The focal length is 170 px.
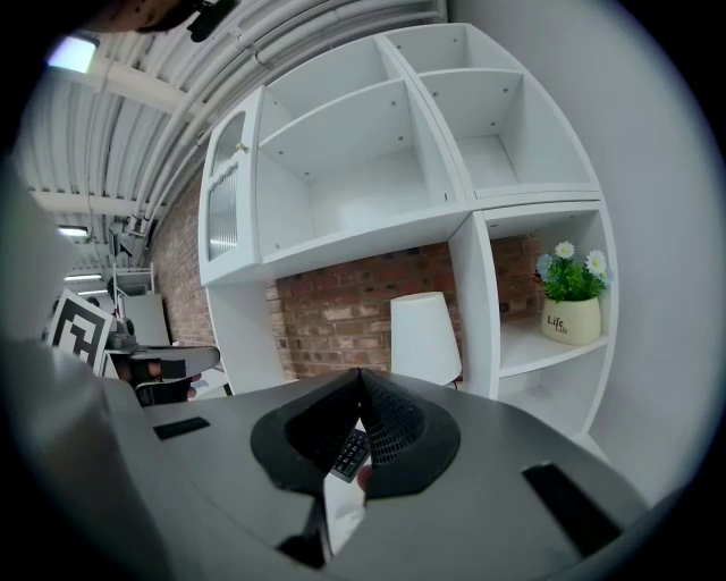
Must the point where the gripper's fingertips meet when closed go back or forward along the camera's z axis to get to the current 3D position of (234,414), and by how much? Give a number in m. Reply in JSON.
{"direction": "back", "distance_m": 0.057}

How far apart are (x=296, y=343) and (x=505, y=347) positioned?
0.728 meters

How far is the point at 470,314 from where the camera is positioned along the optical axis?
0.321 meters

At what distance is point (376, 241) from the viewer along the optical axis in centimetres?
32.8

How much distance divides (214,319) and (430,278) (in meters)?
0.689

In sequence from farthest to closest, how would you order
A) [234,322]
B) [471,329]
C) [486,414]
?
[234,322]
[471,329]
[486,414]

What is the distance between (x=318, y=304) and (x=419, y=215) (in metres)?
0.521

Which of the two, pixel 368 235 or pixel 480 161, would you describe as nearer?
pixel 368 235

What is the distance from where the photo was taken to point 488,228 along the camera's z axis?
258 mm

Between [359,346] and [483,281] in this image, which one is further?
[359,346]

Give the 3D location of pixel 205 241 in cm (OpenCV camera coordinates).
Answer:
(-47.0, -14.1, 40.0)

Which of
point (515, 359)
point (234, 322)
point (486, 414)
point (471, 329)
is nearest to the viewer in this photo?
point (486, 414)

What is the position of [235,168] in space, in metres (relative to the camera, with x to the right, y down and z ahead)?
(-0.346, -0.326, 0.347)

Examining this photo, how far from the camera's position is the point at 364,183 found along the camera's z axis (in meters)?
0.494

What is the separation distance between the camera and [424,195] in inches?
17.40

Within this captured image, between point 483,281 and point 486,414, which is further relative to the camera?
point 483,281

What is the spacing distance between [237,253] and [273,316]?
46.9 centimetres

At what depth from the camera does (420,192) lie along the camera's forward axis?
445 mm

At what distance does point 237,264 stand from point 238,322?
0.932ft

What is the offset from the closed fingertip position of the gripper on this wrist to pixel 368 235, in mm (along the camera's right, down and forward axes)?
(17, -141, 174)

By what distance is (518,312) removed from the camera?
432 millimetres

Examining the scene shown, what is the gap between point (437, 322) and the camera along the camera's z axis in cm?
30.2

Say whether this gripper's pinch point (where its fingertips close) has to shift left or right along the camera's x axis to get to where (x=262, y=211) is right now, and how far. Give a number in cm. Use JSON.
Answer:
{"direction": "left", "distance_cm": 22.7}

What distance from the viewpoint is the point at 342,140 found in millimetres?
378

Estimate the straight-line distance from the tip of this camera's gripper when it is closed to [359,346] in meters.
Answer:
0.531

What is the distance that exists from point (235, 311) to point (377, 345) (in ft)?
1.673

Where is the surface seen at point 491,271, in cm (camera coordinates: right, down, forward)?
(18.4, -2.3, 21.0)
